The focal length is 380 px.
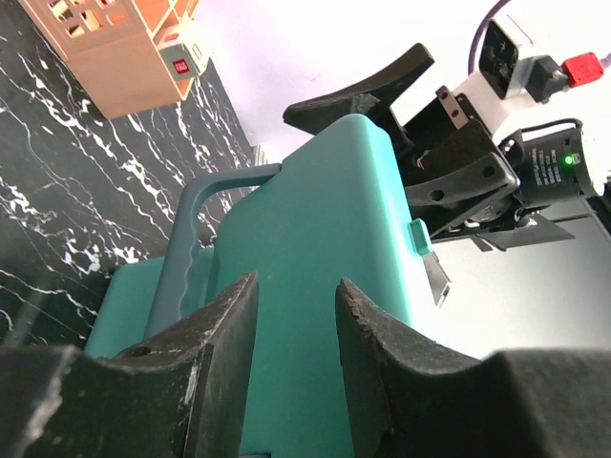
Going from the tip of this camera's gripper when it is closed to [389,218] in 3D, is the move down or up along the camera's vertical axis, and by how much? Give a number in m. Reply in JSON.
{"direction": "up", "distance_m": 0.025}

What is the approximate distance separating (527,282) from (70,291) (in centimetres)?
353.9

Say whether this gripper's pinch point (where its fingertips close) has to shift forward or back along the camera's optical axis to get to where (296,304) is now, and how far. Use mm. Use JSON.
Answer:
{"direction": "forward", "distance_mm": 34}

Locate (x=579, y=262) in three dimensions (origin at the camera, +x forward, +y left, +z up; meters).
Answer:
(3.128, -2.370, -0.266)

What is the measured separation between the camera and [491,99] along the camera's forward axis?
26.5cm

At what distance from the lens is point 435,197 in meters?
0.24

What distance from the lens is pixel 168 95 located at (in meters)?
0.37

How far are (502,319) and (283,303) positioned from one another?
130.54 inches

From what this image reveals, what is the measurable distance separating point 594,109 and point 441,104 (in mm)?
748

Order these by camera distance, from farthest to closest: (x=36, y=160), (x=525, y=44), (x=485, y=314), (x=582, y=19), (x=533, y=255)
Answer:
1. (x=533, y=255)
2. (x=485, y=314)
3. (x=582, y=19)
4. (x=36, y=160)
5. (x=525, y=44)

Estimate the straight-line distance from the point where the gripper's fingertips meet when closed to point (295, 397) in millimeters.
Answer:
52

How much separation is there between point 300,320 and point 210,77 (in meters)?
0.65

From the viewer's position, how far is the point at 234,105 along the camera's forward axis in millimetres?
848

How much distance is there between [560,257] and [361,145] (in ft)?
12.20

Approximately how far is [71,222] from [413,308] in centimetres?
29.5

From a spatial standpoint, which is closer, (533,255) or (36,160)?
(36,160)

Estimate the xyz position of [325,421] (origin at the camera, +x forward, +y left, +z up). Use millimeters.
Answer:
(145, -10, -74)

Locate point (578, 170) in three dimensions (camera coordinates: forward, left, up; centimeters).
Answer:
(26.8, -20.3, 4.4)

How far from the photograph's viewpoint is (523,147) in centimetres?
29.5

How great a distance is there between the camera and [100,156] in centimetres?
36.9

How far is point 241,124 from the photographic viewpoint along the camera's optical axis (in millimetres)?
897

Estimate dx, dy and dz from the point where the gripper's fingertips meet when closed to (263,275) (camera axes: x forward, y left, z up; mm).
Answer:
(59, 18, -5)

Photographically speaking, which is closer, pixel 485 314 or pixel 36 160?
pixel 36 160

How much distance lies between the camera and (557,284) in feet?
10.04

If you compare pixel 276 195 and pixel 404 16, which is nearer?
pixel 276 195

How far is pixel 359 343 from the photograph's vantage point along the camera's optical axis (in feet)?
0.29

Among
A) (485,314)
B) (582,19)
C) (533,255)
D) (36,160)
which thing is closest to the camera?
(36,160)
